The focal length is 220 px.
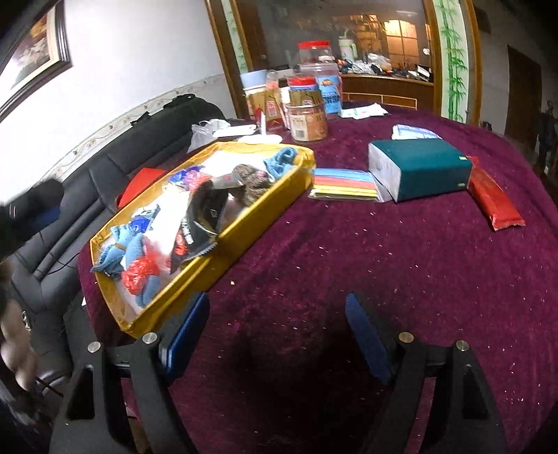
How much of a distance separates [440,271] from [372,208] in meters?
0.11

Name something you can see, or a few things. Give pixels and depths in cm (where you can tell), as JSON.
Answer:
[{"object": "teal box", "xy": [420, 168], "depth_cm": 20.2}, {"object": "red packet", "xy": [494, 201]}, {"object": "black snack bag", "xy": [202, 218], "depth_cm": 18.5}, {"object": "black sofa", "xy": [87, 182]}, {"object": "gold-rimmed tray", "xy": [223, 258], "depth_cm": 20.0}]

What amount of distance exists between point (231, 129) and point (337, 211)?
42.9 centimetres

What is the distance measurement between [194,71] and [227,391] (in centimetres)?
191.9

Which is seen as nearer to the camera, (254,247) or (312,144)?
(254,247)

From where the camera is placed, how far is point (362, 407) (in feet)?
0.34

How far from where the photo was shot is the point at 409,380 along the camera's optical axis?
47mm

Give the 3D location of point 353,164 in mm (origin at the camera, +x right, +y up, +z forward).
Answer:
(121, 113, 315)

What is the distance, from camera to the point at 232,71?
1.31m

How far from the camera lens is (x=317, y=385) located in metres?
0.12

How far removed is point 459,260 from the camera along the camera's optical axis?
0.529ft

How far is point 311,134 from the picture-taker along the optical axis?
1.276 feet

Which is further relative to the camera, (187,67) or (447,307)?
(187,67)

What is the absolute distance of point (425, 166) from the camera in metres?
0.20

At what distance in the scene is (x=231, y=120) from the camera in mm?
1356

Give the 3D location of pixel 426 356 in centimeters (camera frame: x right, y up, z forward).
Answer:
(5.4, -4.4, 5.5)

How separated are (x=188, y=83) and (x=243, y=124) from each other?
1.28 meters

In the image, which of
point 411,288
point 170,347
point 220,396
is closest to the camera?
point 170,347
